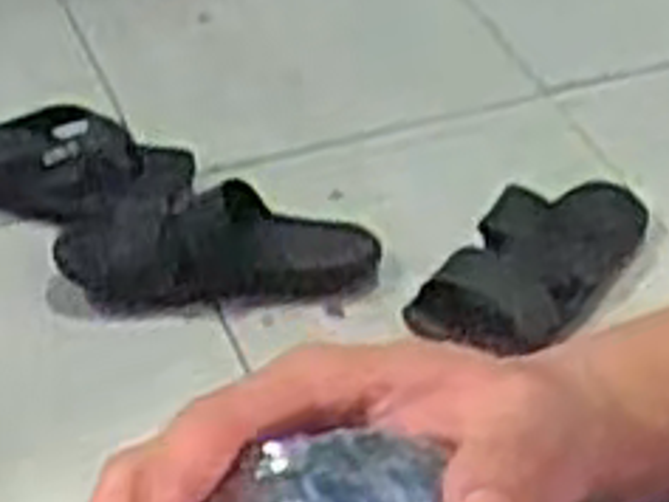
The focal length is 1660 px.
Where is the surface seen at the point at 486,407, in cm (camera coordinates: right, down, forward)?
(3.8, 3.9, 41.7)

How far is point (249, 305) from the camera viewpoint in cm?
138.1

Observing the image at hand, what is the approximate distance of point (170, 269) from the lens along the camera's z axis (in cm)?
140.3

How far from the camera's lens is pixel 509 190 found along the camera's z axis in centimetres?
145.1

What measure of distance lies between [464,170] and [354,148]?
0.11 meters

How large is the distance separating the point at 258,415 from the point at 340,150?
111.6 centimetres

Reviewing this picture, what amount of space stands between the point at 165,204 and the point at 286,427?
104.7cm

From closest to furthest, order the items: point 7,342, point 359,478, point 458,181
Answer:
point 359,478
point 7,342
point 458,181

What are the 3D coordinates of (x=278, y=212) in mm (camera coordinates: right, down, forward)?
(-50, -34, 1464)

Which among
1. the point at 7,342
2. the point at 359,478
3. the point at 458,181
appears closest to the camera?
the point at 359,478

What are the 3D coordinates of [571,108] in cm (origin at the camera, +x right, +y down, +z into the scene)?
(22.1, -13.3, 157.2)

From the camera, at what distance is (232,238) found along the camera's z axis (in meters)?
1.43

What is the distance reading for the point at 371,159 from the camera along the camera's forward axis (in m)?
1.51

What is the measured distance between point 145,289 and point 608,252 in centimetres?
41.2

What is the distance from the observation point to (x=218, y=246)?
4.657 ft

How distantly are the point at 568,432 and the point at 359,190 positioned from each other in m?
1.08

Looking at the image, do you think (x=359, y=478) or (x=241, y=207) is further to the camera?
(x=241, y=207)

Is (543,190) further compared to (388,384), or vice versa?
(543,190)

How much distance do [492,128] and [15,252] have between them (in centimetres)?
45.6

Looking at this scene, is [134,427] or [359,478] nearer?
[359,478]

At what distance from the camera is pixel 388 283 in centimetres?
140.9

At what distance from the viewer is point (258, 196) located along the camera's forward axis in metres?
1.46

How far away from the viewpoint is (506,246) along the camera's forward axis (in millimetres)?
1421
